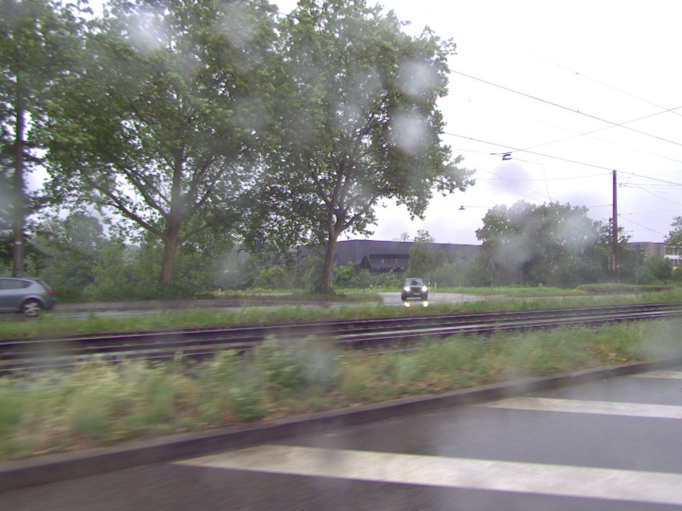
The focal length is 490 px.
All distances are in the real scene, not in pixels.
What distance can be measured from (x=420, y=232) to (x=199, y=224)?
4949 cm

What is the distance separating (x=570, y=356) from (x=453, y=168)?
23174 mm

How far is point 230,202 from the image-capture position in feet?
111

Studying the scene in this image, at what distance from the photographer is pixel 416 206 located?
4095 cm

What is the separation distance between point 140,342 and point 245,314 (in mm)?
4092

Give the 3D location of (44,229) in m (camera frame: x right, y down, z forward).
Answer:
(-16.89, -1.43, 27.33)

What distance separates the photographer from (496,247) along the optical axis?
64417 mm

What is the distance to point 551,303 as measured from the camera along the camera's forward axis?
19.7 metres

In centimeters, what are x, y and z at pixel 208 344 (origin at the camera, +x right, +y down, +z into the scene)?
(-237, 154, 865)

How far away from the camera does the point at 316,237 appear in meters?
40.2

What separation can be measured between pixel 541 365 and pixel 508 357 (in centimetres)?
44

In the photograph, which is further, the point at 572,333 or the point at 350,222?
the point at 350,222

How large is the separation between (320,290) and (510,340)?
83.8 feet

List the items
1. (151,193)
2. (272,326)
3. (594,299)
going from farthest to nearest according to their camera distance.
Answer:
(151,193) > (594,299) > (272,326)

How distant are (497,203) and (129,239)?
50.5m

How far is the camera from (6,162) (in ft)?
78.1

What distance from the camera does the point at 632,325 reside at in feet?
30.3

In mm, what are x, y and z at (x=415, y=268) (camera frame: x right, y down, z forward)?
(11579, 1898, 76202)

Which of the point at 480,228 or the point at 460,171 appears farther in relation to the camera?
the point at 480,228

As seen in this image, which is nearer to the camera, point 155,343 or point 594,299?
point 155,343

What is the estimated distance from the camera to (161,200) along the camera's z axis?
32.5 metres

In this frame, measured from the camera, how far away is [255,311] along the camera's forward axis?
1305 centimetres

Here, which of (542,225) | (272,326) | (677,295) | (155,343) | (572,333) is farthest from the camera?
(542,225)
